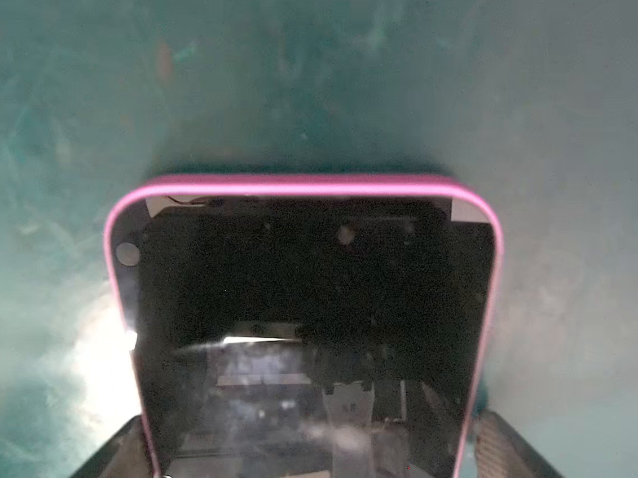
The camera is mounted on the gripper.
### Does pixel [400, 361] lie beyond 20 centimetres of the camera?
no

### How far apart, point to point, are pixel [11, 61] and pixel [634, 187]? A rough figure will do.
Between pixel [11, 61] and pixel [634, 187], the distance is 12 centimetres.

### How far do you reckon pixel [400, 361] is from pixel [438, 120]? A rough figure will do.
Between pixel [400, 361] and pixel [438, 120], the distance is 5 centimetres.

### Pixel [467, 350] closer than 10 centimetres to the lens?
yes

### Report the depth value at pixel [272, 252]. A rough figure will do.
Pixel [272, 252] is at a depth of 7 centimetres.

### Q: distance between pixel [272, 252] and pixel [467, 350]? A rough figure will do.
Straight-line distance, pixel [272, 252] to pixel [467, 350]: 5 centimetres.

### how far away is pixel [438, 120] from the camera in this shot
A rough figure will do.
As far as I can tell, pixel [438, 120] is 7 centimetres from the camera.

